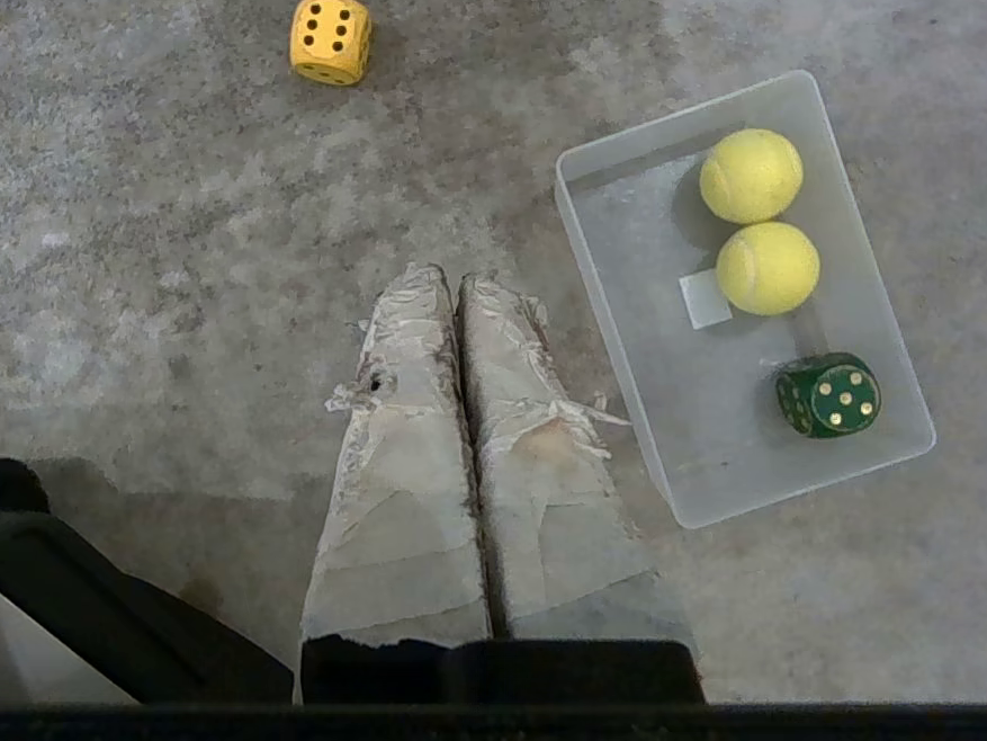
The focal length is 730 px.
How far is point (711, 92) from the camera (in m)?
0.550
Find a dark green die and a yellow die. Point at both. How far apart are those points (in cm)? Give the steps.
Dark green die: pixel (827, 394), depth ~ 49.9 cm
Yellow die: pixel (332, 36), depth ~ 51.4 cm
Gap in the image plane ~ 42.8 cm
Depth gap = 51.4 - 49.9 = 1.5 cm
Distance = sqrt(gap in the image plane**2 + depth gap**2) = sqrt(42.8**2 + 1.5**2) = 42.8 cm
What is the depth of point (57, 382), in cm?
58.3
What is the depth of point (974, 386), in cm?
54.4
